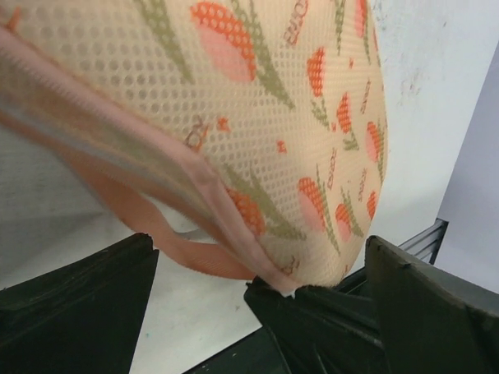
Input: The gripper tips — how far from the laundry bag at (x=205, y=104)? (Unit: inches)
Output: 2.5 inches
